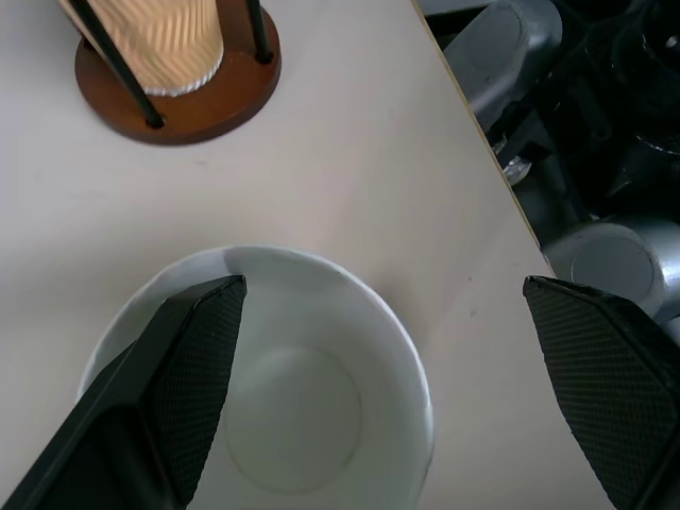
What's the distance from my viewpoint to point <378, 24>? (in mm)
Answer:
239 mm
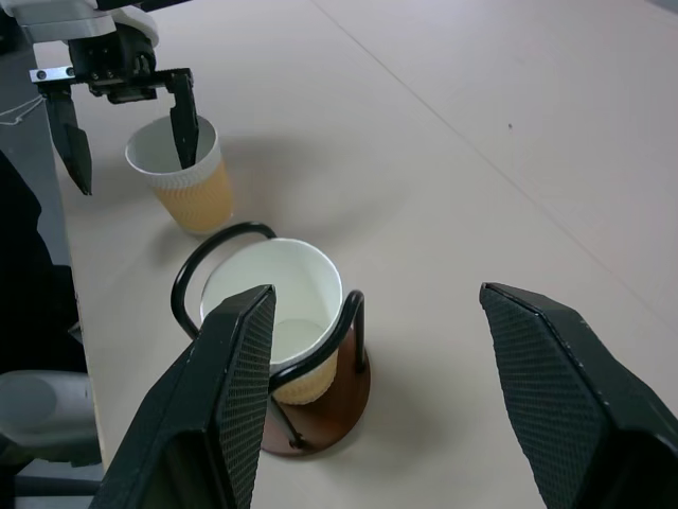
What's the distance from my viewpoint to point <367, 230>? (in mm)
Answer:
364 mm
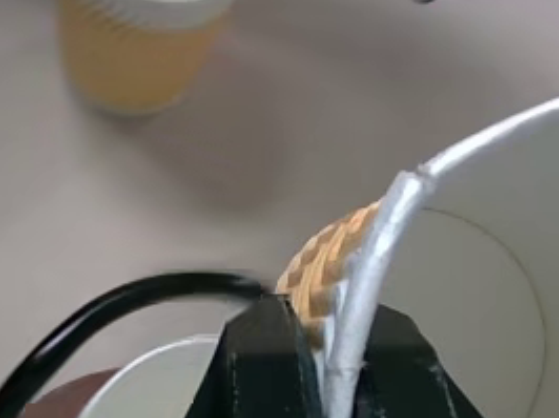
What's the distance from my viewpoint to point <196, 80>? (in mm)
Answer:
334 mm
